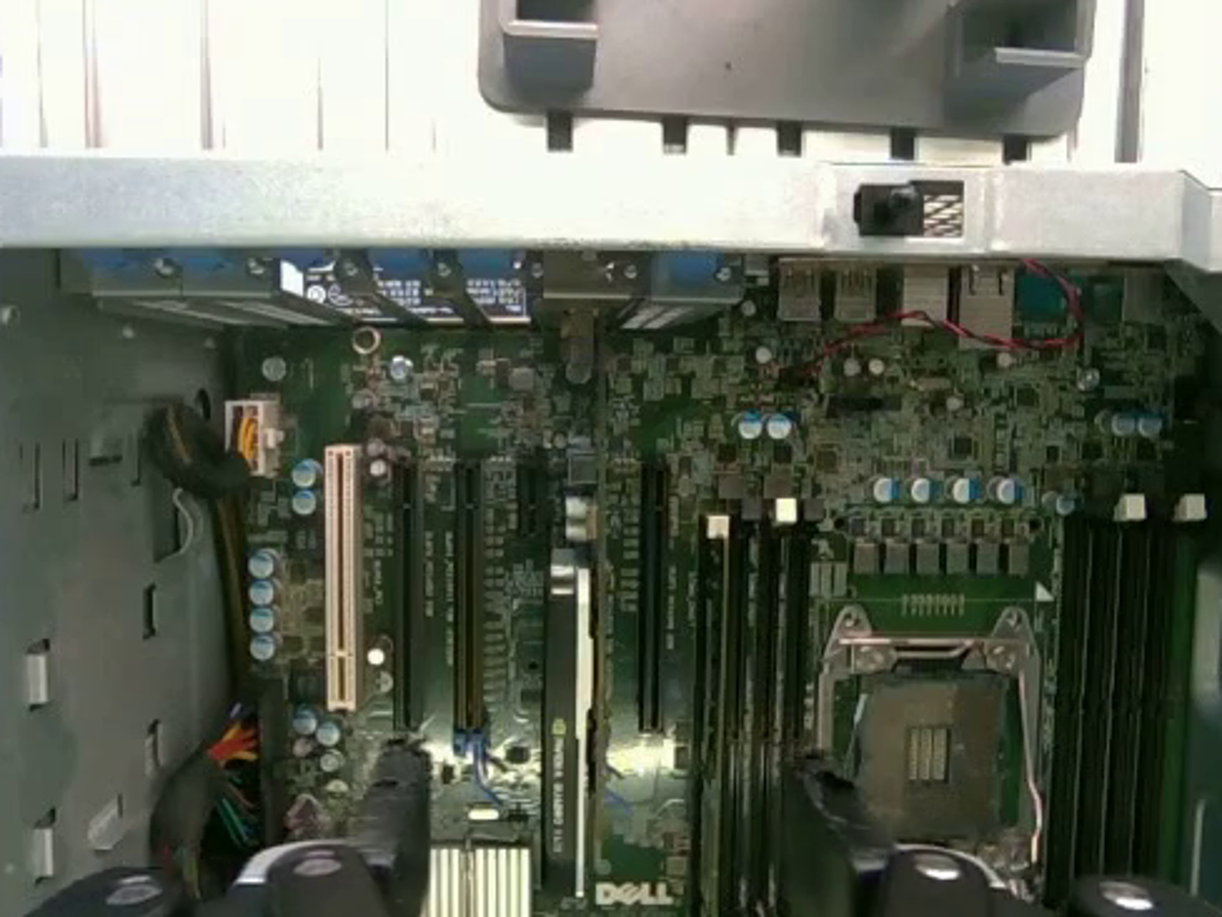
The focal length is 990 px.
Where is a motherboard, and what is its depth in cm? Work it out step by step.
Location: (627, 557)
Edges: (254, 651), (1168, 651)
Apparent span = 1168 - 254 = 914 px
Actual span ~ 30.9 cm
Depth = focal length * actual span / apparent span = 990 * 30.9 / 914 = 33.5 cm
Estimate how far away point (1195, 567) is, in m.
0.333
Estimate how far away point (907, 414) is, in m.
0.329
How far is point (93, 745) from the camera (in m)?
0.238
